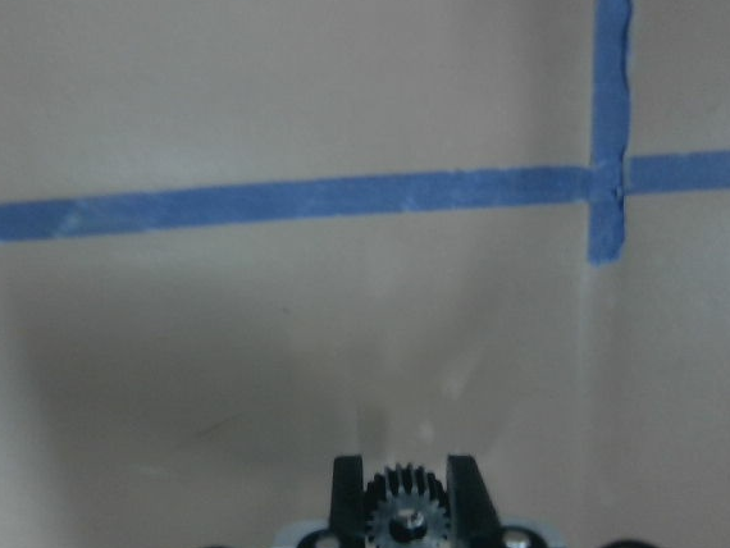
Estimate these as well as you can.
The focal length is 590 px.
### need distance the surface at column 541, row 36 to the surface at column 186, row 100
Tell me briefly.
They're about 8.8 centimeters apart.

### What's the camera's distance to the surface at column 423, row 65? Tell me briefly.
The depth is 14.7 centimeters.

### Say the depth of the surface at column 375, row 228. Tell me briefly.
Close to 15.6 centimeters.

